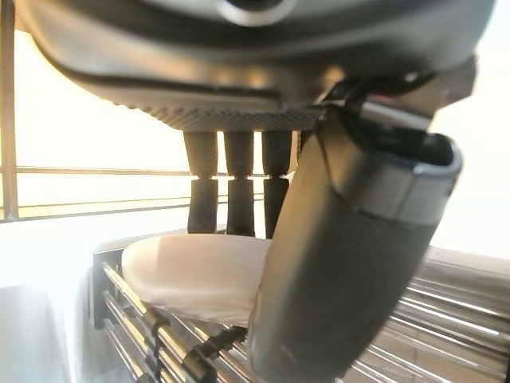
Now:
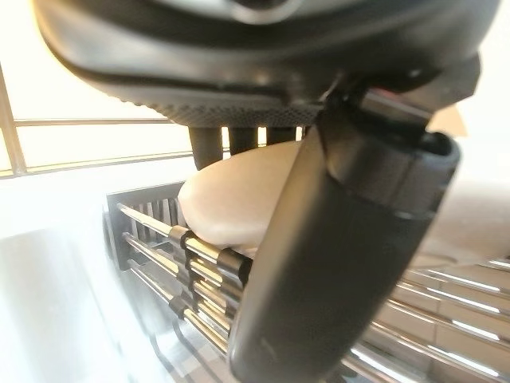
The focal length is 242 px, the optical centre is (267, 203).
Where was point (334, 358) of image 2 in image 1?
on the gripper
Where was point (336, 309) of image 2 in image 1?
on the gripper
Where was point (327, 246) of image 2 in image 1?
on the gripper
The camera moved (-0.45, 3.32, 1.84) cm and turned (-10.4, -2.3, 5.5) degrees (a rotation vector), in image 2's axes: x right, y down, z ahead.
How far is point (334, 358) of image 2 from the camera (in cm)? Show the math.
Same point in image 1: it moves with the camera, so can't triangulate
Depth ≈ 7.5 cm
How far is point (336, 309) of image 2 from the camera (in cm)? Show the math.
Same point in image 1: it moves with the camera, so can't triangulate
Depth ≈ 6.6 cm
